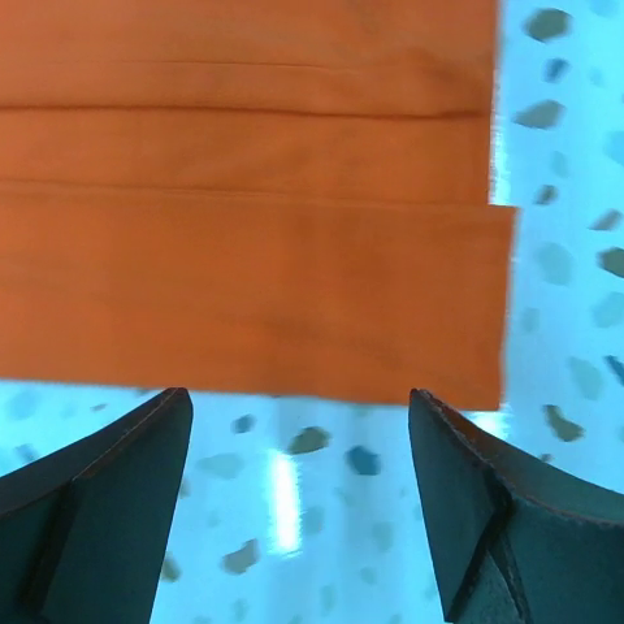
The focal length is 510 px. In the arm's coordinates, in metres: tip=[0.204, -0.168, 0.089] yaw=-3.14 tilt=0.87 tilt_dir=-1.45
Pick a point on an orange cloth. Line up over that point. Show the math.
Orange cloth: at (195, 194)
Where the gripper would land: (330, 375)
Offset right in the image ~ -0.063 m
Offset up in the image ~ 0.083 m
Image right, in the arm's axes = (cos(yaw), sin(yaw)) = (cos(-3.14), sin(-3.14)) = (-1.000, -0.002)
Image up, in the arm's axes = (-sin(yaw), cos(yaw)) = (0.002, -1.000)
Move = offset right * image right + offset up * image up = -0.063 * (-1.000, -0.002) + 0.083 * (0.002, -1.000) = (0.063, -0.083) m
Target = tip + move = (0.204, -0.168) + (0.063, -0.083) = (0.267, -0.251) m
Length of the move = sqrt(0.063**2 + (-0.083)**2) = 0.104 m
Lined up to begin with (within 0.02 m)? 0.104 >= 0.02, so no
